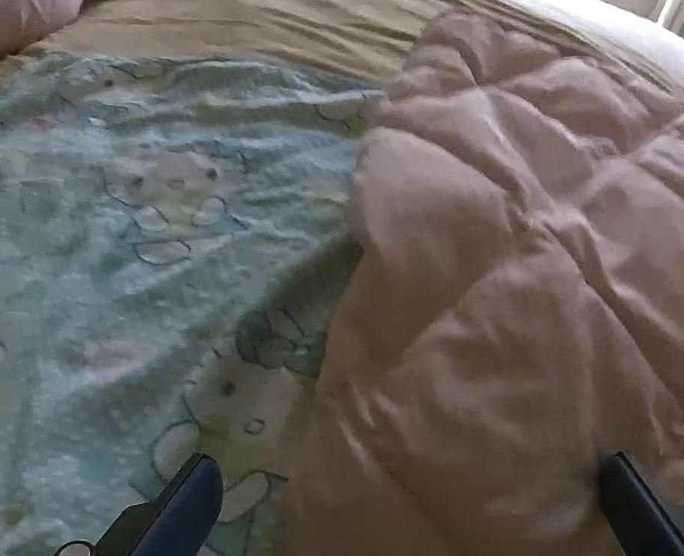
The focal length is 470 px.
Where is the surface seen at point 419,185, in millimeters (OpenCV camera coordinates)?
(23, -28, 138)

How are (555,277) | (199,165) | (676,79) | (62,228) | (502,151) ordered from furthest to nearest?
(676,79), (199,165), (62,228), (502,151), (555,277)

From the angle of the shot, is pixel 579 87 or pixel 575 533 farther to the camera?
pixel 579 87

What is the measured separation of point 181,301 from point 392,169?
0.12m

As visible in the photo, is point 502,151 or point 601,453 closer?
point 601,453

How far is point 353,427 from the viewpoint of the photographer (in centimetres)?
11.1

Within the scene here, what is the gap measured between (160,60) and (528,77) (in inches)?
12.61

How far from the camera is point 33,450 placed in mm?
151

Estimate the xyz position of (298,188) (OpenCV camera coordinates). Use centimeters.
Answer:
(-2.6, -5.2, 26.8)

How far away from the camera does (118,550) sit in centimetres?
6.7

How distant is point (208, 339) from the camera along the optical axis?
0.637ft

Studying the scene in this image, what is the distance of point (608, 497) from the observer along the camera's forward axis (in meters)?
0.09

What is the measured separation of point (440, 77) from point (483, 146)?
0.06 m

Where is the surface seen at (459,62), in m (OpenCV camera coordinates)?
(0.052, -0.103, 0.198)

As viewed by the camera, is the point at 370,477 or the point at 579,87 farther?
the point at 579,87

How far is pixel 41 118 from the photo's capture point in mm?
306

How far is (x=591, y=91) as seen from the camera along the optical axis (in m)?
0.19

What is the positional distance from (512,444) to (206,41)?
0.45m

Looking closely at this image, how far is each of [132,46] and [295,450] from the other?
16.81 inches

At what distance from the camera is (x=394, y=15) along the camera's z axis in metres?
0.51

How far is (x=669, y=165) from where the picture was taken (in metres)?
0.16

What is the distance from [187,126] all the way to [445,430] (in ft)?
0.92

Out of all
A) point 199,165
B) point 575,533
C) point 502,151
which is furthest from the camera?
point 199,165
